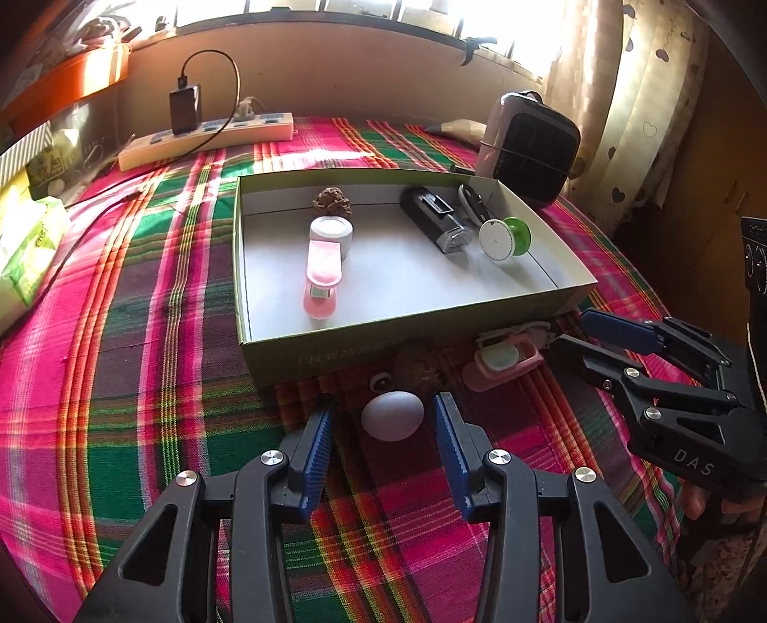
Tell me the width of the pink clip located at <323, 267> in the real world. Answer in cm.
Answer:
Around 1.6 cm across.
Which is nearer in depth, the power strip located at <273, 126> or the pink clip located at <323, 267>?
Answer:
The pink clip is closer to the camera.
